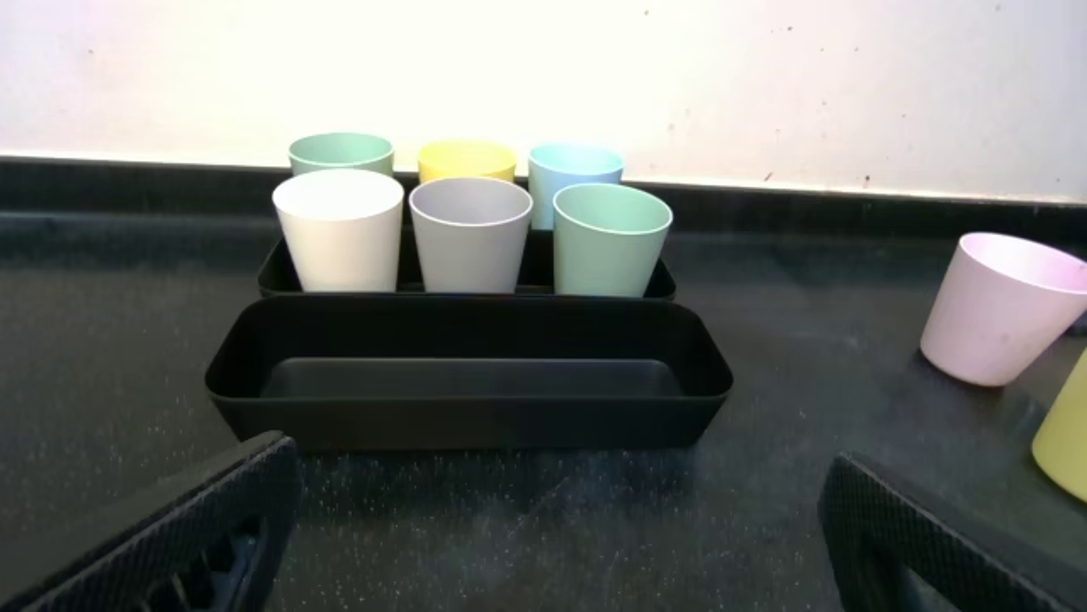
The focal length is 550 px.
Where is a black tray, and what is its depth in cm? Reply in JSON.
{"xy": [467, 400], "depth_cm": 26.8}
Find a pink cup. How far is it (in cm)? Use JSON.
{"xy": [1002, 306], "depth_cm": 34.9}
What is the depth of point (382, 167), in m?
0.410
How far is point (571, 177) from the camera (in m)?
0.421
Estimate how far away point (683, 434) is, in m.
0.296
